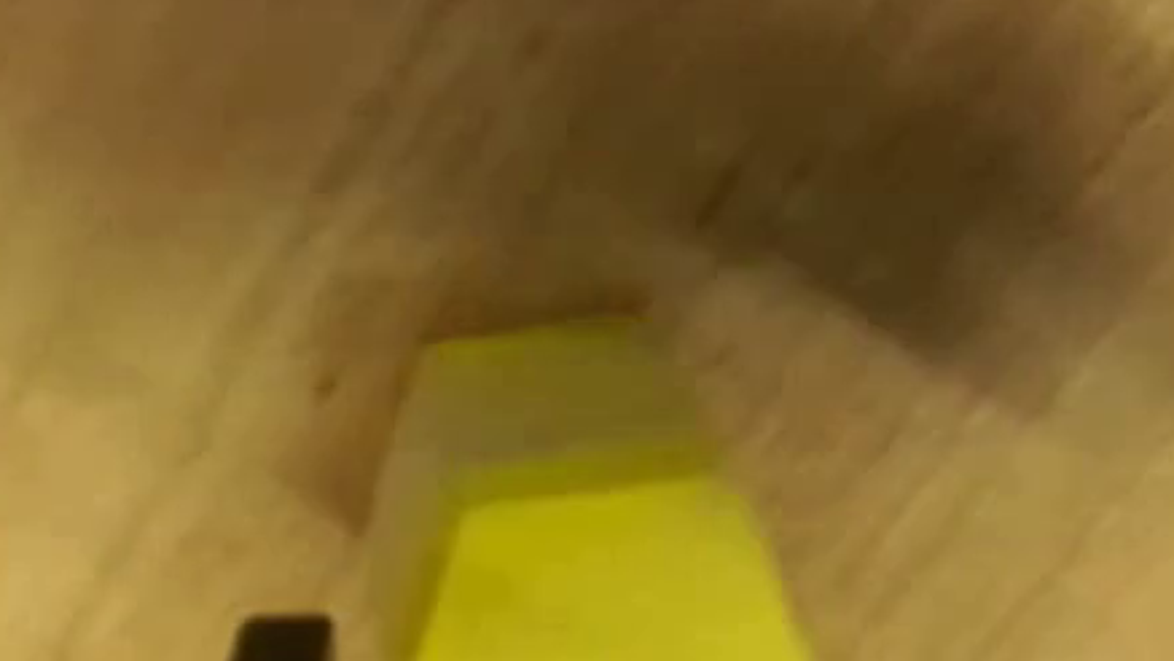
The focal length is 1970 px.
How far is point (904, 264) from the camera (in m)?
0.215
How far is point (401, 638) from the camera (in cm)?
18.8
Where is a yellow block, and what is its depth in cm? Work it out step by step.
Position in the image: (600, 654)
Endpoints: (388, 635), (743, 503)
Size in the image = √((743 - 388)² + (635 - 503)²) = 379 px
Physical size ≈ 3.6 cm
Distance from the camera = focal length · physical size / size in the image = 1970 · 3.6 / 379 = 18.7 cm
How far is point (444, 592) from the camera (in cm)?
17.8
